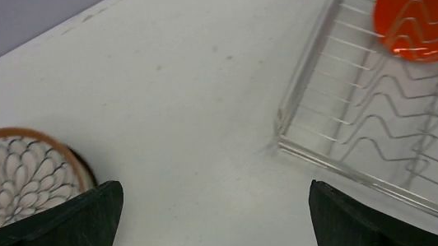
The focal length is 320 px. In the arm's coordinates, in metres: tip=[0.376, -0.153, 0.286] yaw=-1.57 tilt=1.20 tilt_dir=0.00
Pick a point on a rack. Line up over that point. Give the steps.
Rack: pixel (373, 116)
Where the gripper would land: (224, 233)
Offset right in the picture: about 0.211 m
Offset up in the picture: about 0.160 m
Picture right, in the arm's axes = (cos(yaw), sin(yaw)) = (cos(-1.57), sin(-1.57)) = (0.001, -1.000)
Picture up, in the arm's axes = (-sin(yaw), cos(yaw)) = (1.000, 0.001)
Move = offset right * picture right + offset up * picture up = 0.211 * (0.001, -1.000) + 0.160 * (1.000, 0.001) = (0.160, -0.211) m
Target = tip + move = (0.376, -0.153) + (0.160, -0.211) = (0.536, -0.364) m
Length of the move = sqrt(0.160^2 + (-0.211)^2) = 0.265 m
Already lined up (within 0.02 m)? 0.265 >= 0.02, so no
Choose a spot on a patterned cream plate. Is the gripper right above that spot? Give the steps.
Patterned cream plate: pixel (6, 181)
Where the gripper would land: (224, 233)
Offset right in the picture: about -0.265 m
Offset up in the picture: about 0.057 m
Picture right, in the arm's axes = (cos(yaw), sin(yaw)) = (cos(-1.57), sin(-1.57)) = (0.001, -1.000)
Picture up, in the arm's axes = (-sin(yaw), cos(yaw)) = (1.000, 0.001)
Move = offset right * picture right + offset up * picture up = -0.265 * (0.001, -1.000) + 0.057 * (1.000, 0.001) = (0.057, 0.265) m
Target = tip + move = (0.376, -0.153) + (0.057, 0.265) = (0.433, 0.112) m
Length of the move = sqrt(0.057^2 + 0.265^2) = 0.271 m
Lined up (within 0.02 m)? 0.271 >= 0.02, so no
